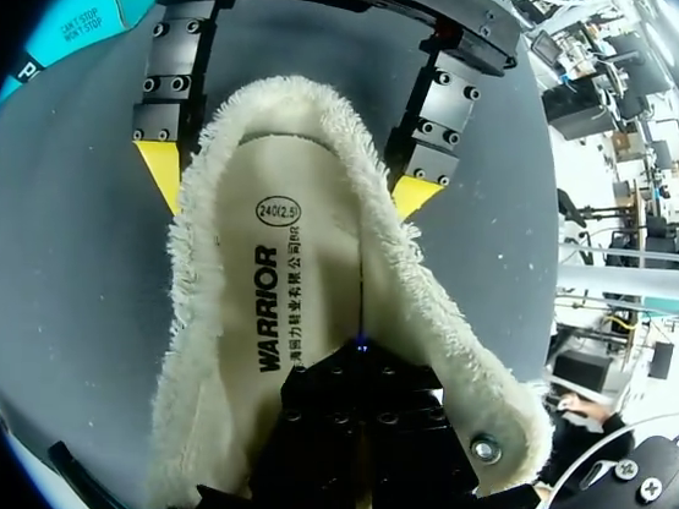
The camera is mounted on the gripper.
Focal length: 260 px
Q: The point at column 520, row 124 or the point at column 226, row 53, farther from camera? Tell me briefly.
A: The point at column 520, row 124, by depth.
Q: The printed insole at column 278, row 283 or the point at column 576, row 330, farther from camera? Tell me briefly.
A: The point at column 576, row 330, by depth.
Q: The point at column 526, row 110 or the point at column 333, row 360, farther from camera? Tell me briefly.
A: The point at column 526, row 110, by depth.
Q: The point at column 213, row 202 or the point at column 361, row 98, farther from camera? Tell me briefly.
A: The point at column 361, row 98, by depth.
